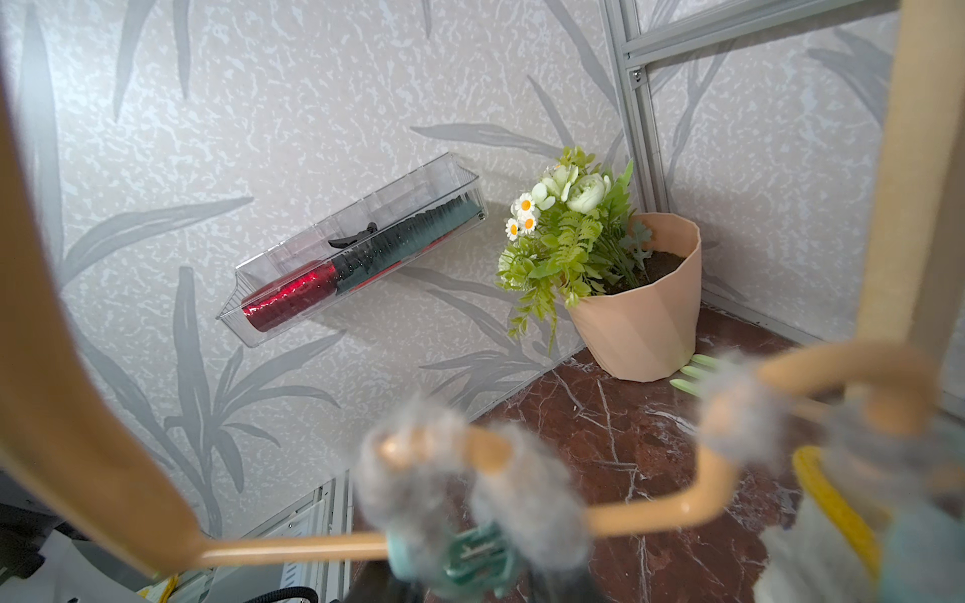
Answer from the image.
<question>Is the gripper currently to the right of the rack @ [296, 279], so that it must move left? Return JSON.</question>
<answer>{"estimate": true}</answer>
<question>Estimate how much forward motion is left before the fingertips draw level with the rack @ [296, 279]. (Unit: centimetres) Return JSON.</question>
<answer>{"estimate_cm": 32.5}</answer>
